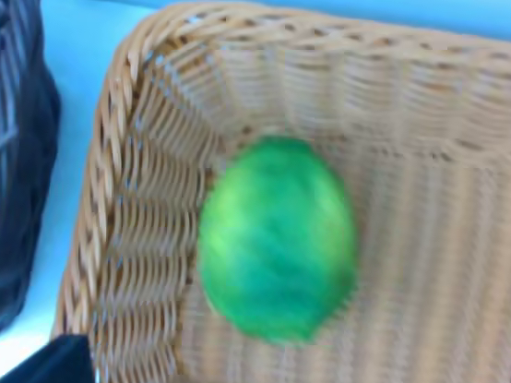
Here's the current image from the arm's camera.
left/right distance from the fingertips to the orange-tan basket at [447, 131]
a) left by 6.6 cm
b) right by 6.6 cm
b

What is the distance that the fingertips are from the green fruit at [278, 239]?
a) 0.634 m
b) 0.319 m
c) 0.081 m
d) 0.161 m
c

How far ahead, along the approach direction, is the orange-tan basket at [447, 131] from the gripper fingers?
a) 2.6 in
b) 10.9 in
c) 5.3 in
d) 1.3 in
c

